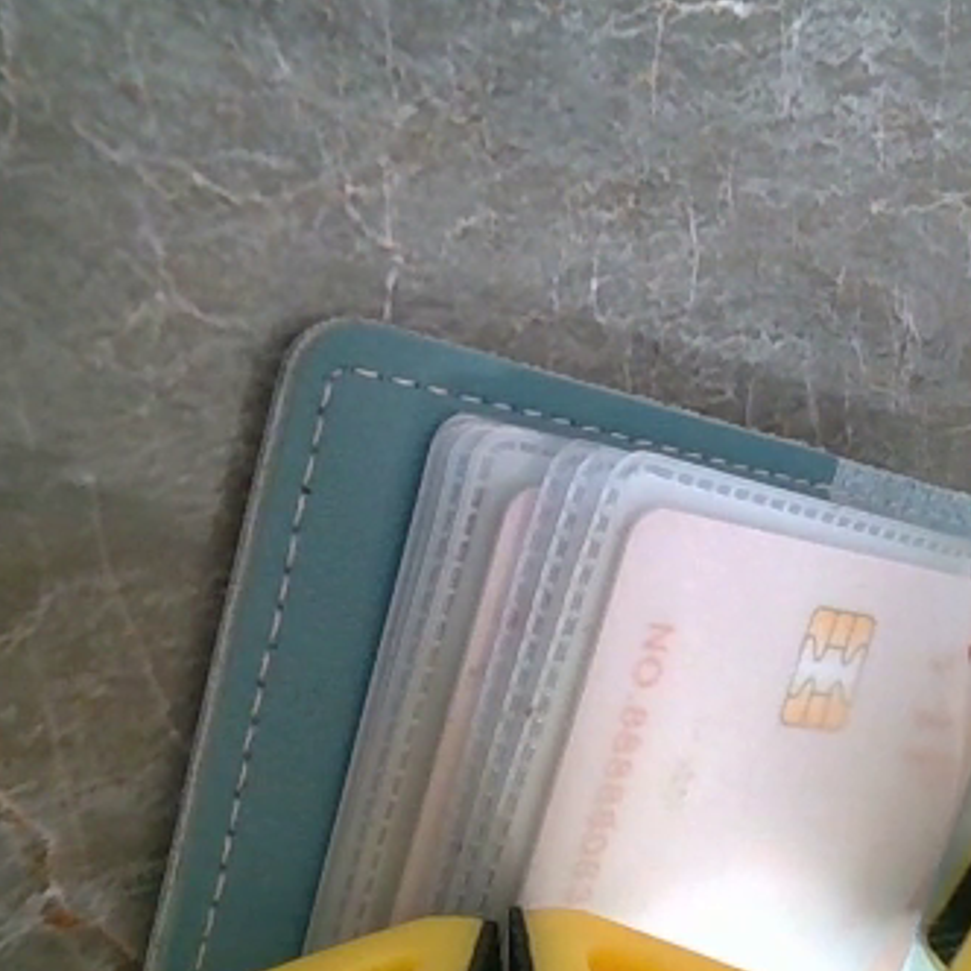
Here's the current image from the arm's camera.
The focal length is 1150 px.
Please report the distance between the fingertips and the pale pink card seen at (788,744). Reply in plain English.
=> Right now, the pale pink card seen at (788,744) is 3.3 centimeters from the gripper tips.
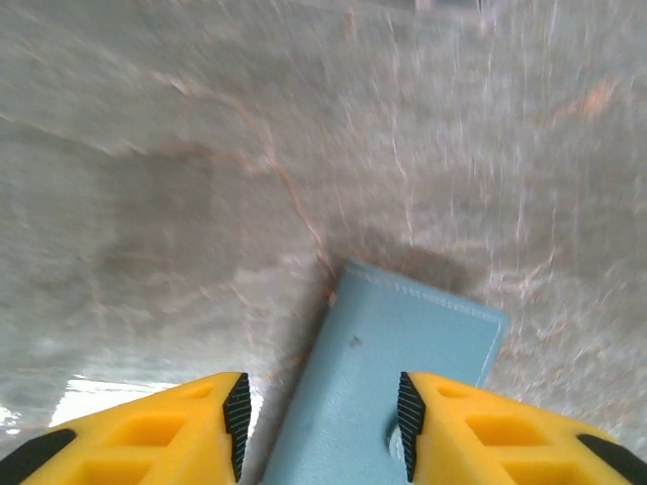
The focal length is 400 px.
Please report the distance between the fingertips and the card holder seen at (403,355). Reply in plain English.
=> Right now, the card holder seen at (403,355) is 5.2 centimeters from the gripper tips.
